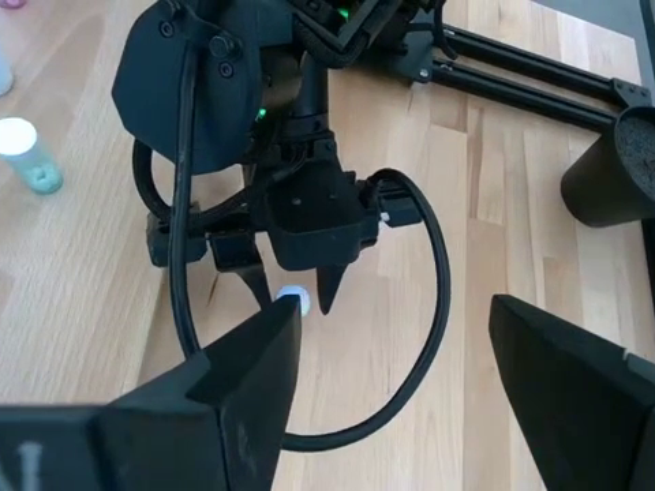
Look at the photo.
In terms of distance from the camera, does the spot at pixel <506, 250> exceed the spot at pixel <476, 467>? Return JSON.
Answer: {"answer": true}
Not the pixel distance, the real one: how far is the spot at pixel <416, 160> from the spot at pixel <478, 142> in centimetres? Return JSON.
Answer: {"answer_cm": 8.9}
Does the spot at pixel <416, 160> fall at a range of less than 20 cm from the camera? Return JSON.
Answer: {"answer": false}
